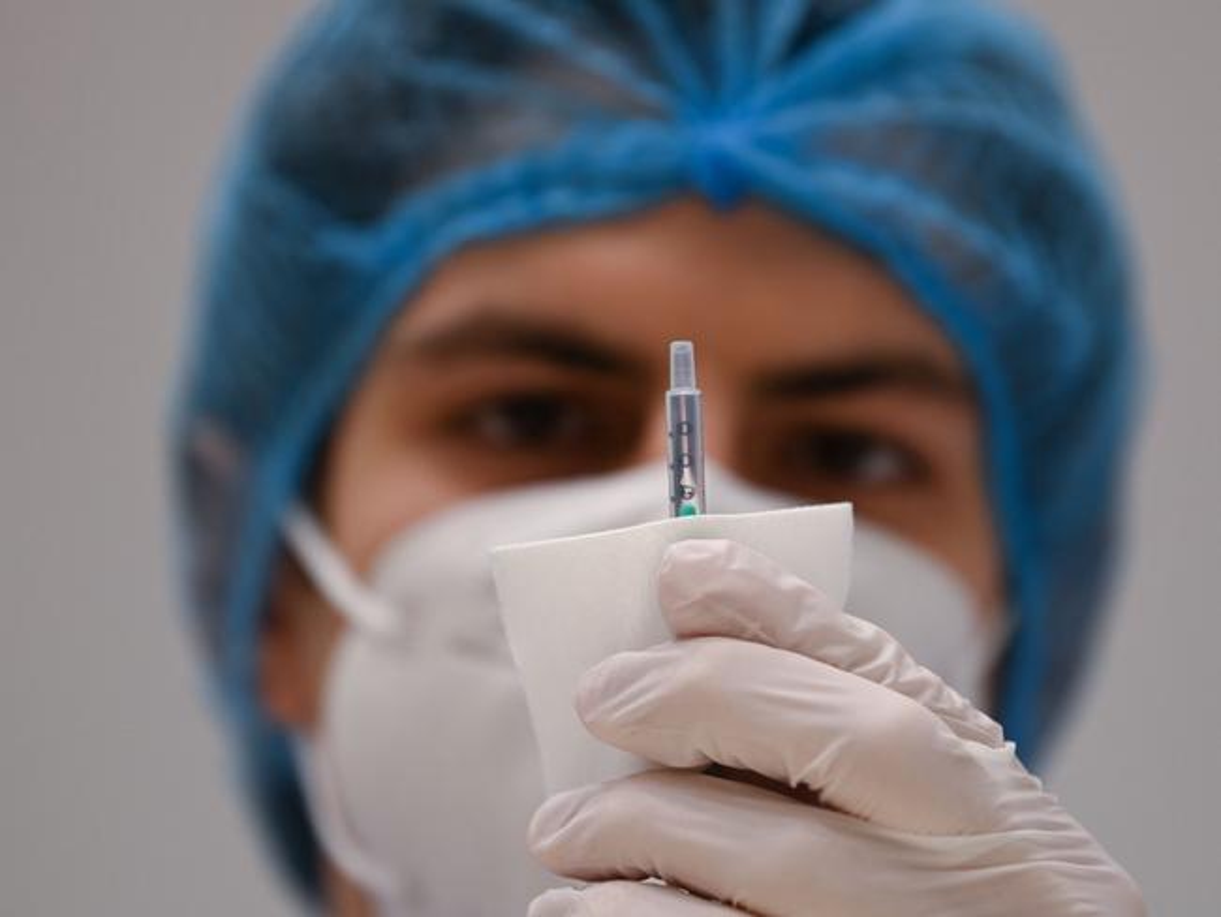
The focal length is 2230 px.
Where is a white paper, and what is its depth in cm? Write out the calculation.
Pixel: (624, 609)
Opposite edges: (519, 669), (846, 504)
Size in pixels = sqrt((846 - 519)^2 + (669 - 504)^2) = 366 px
Physical size ≈ 5.8 cm
Depth = focal length * physical size / size in pixels = 2230 * 5.8 / 366 = 35.3 cm
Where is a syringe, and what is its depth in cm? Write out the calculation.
Pixel: (684, 433)
Opposite edges: (680, 341), (688, 513)
Size in pixels = sqrt((688 - 680)^2 + (513 - 341)^2) = 172 px
Physical size ≈ 2.7 cm
Depth = focal length * physical size / size in pixels = 2230 * 2.7 / 172 = 35.0 cm
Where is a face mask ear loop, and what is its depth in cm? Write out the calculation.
Pixel: (335, 574)
Opposite edges: (286, 513), (386, 634)
Size in pixels = sqrt((386 - 286)^2 + (634 - 513)^2) = 157 px
Physical size ≈ 3.6 cm
Depth = focal length * physical size / size in pixels = 2230 * 3.6 / 157 = 51.1 cm
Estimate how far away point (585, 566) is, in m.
0.351
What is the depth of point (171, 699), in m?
0.612
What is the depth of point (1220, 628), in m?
0.634
